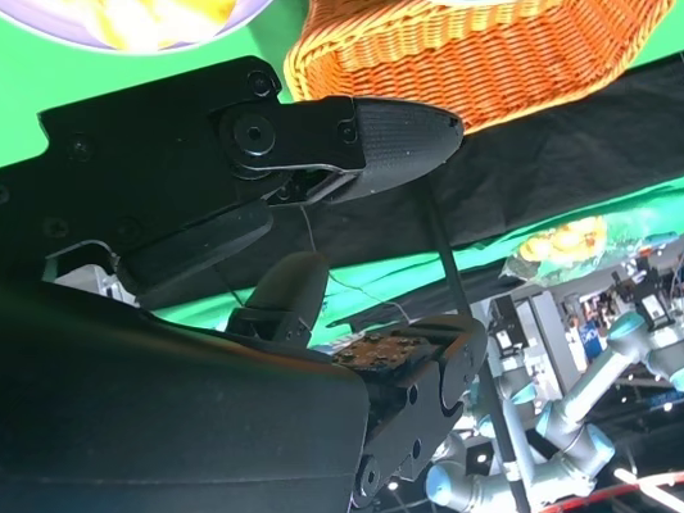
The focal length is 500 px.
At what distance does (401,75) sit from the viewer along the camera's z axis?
0.461 meters

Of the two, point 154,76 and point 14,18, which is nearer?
point 14,18

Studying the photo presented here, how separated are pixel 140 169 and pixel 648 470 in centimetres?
561.8

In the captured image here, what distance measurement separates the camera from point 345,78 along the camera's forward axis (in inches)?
17.87

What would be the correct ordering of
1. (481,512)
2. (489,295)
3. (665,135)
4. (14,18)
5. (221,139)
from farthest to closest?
(481,512), (489,295), (665,135), (14,18), (221,139)

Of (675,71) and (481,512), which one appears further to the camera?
(481,512)

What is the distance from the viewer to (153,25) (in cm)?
31.9

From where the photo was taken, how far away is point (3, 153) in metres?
0.432

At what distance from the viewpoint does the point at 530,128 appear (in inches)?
35.61

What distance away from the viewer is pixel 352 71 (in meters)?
0.457

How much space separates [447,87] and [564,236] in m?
0.597

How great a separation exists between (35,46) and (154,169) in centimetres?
34.9

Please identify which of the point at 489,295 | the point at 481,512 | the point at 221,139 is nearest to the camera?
the point at 221,139

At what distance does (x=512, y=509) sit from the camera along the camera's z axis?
1526mm

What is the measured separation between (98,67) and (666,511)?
17.607ft

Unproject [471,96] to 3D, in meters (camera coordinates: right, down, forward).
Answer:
(0.121, -0.149, 0.462)

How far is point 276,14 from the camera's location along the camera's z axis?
0.386m

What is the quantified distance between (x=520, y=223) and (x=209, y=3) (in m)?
0.718

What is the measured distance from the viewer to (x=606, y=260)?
991 millimetres

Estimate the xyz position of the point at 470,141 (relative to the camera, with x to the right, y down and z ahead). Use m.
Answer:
(0.238, -0.212, 0.916)

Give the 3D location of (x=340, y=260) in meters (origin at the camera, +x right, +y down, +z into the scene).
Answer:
(-0.001, 0.008, 0.900)

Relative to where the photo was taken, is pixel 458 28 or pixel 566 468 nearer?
pixel 458 28

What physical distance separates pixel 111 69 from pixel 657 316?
107.8cm
